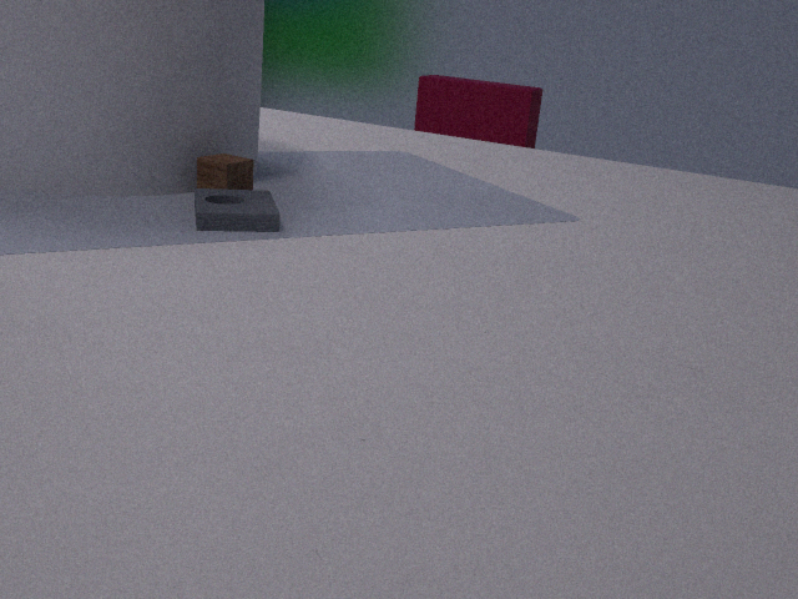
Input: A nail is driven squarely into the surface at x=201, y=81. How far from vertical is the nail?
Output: roughly 89°
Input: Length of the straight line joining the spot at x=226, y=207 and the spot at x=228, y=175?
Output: roughly 2.4 inches
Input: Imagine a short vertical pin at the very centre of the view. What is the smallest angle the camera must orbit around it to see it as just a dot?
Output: roughly 71°
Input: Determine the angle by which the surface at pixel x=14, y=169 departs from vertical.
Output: roughly 1°
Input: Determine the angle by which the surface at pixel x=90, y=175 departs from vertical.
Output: roughly 1°
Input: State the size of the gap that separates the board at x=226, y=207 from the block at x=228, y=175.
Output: roughly 0.3 inches
